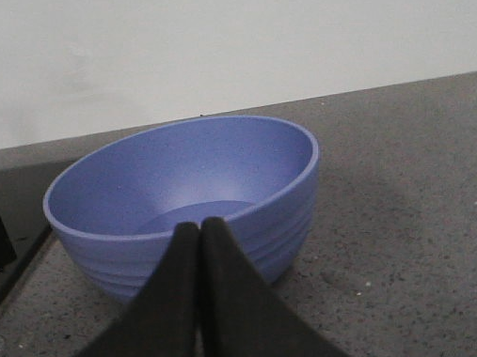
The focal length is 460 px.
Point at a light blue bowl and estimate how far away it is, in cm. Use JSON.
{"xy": [243, 169], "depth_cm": 31.0}
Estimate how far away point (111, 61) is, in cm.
58.1
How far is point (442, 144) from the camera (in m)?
0.383
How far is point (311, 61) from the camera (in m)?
0.567
